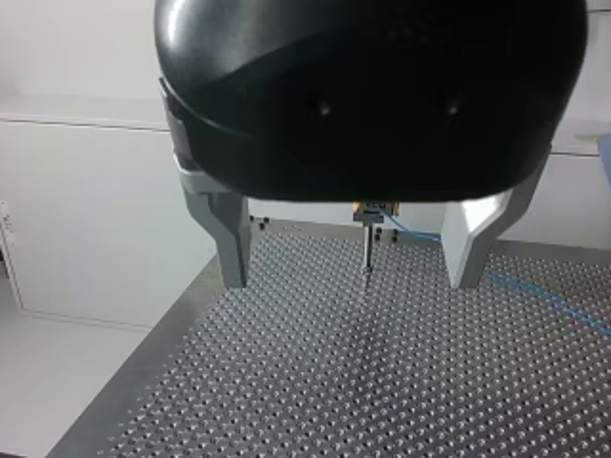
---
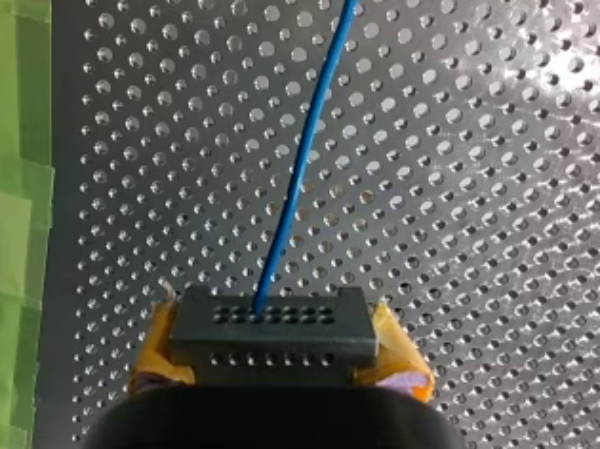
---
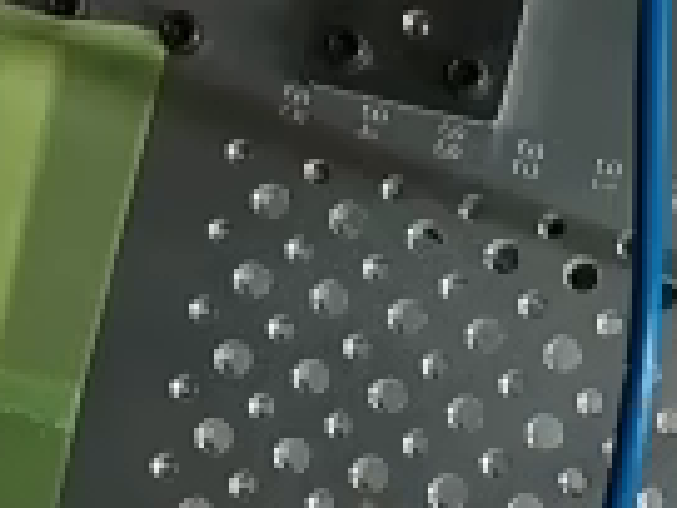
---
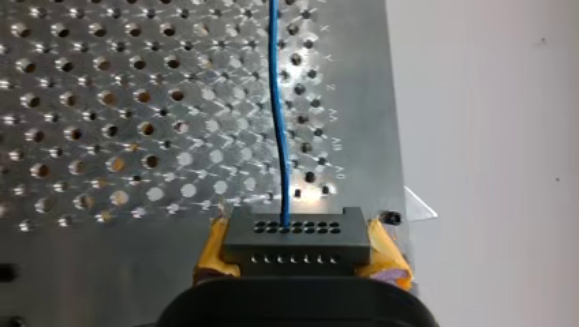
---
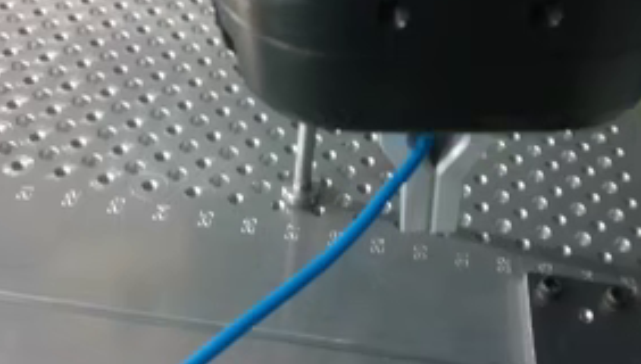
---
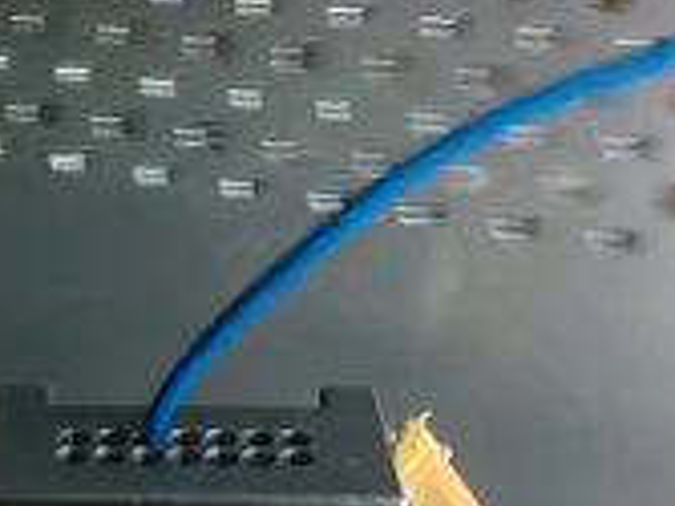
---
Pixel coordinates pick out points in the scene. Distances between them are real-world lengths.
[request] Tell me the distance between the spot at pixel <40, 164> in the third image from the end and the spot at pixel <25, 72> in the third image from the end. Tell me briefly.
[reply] Just about 52 millimetres.
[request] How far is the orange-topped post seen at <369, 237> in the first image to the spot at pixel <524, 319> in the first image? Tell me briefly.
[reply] 249 millimetres
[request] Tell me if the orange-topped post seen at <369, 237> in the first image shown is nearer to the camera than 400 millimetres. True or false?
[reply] false
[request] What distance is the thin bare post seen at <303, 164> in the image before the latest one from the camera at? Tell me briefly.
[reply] Estimated at 318 millimetres.
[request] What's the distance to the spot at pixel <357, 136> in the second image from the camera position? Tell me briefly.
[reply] Somewhere near 368 millimetres.
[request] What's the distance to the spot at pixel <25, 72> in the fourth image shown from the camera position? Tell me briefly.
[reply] Around 234 millimetres.
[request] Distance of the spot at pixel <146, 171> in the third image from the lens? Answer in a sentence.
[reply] It's roughly 394 millimetres from the lens.
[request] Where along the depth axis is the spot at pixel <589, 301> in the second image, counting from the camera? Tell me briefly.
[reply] 401 millimetres, roughly.
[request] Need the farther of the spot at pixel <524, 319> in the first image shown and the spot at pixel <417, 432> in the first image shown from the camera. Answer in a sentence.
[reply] I think the spot at pixel <524, 319> in the first image shown.
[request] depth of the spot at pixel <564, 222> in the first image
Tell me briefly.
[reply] Maybe 1473 millimetres.
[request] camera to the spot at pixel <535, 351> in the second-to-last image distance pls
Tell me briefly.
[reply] Estimated at 281 millimetres.
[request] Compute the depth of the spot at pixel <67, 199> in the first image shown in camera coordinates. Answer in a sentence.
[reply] Its depth is about 1764 millimetres.
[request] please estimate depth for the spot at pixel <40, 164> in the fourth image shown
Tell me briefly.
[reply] About 235 millimetres.
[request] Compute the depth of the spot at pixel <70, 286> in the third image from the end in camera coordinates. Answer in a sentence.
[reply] The camera is 238 millimetres from the spot at pixel <70, 286> in the third image from the end.
